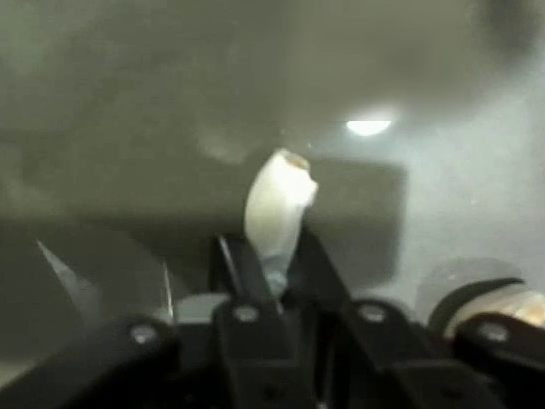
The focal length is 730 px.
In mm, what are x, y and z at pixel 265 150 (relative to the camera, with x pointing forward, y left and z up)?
(164, 2, 12)

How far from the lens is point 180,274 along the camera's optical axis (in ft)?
0.554

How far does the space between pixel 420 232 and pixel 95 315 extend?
7.7 centimetres

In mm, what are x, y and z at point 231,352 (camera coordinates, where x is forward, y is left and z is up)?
(116, 7, -23)

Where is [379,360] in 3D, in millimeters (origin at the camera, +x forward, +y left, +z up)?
(119, -16, -24)

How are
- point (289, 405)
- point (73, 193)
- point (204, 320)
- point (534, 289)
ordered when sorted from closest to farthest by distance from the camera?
point (289, 405)
point (204, 320)
point (73, 193)
point (534, 289)

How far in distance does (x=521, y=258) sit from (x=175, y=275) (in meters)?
0.080

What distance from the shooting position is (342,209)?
0.171 m

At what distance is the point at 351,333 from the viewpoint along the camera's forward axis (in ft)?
0.422

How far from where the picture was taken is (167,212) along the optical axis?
16.4 cm

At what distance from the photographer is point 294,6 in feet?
0.514

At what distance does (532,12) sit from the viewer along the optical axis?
167 mm

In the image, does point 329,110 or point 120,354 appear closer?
point 120,354

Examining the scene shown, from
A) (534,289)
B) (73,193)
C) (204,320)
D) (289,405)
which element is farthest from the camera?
(534,289)

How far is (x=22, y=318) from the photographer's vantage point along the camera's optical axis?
0.540ft

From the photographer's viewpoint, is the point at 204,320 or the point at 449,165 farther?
the point at 449,165

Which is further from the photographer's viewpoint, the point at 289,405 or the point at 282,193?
the point at 282,193

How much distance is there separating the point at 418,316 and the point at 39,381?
103 millimetres

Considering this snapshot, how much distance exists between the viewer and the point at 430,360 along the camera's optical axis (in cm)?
11.9

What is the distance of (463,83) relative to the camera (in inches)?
6.63

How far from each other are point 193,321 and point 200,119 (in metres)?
0.046

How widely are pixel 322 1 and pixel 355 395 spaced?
80 millimetres

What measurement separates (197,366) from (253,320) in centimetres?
1.3
